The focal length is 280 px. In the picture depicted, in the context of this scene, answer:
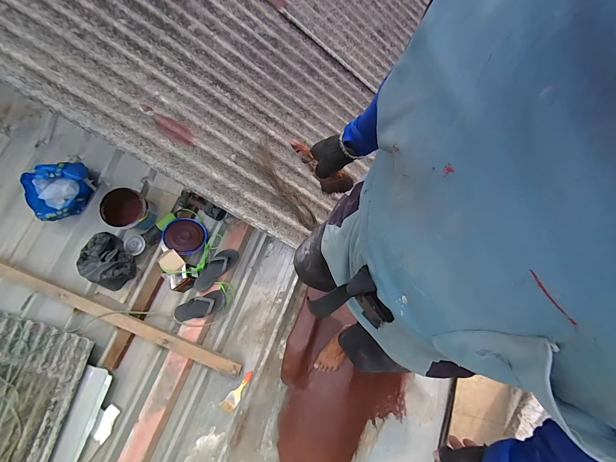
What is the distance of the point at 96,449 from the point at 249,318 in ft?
3.06

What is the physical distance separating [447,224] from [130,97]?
3.862 feet

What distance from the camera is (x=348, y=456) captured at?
1.04 metres

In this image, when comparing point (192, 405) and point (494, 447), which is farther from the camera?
point (192, 405)

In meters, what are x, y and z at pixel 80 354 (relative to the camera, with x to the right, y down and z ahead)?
(-1.131, 0.611, 1.402)

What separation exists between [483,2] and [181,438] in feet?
5.96

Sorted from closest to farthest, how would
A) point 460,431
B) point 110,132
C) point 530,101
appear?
point 530,101 → point 460,431 → point 110,132

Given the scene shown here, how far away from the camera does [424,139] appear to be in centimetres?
18.1

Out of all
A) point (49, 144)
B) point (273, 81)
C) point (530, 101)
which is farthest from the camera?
point (49, 144)

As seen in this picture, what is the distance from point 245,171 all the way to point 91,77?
0.59 metres

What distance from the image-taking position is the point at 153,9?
1125mm

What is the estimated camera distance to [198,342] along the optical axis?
1.38m

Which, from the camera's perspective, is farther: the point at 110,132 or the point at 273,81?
the point at 273,81

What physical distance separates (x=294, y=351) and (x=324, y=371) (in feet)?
0.60

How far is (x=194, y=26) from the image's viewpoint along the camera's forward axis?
46.33 inches

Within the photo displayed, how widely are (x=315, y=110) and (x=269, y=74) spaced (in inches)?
10.25

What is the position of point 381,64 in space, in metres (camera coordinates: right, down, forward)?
(0.425, -0.966, 1.634)

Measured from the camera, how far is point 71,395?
4.438 feet

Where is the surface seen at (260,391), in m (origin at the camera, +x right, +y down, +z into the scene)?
(-0.227, 0.772, 1.359)

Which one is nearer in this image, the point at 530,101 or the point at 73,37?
the point at 530,101

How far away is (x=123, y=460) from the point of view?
4.157 ft

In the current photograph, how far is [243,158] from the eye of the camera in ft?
3.68

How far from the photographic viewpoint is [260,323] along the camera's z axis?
1467 millimetres
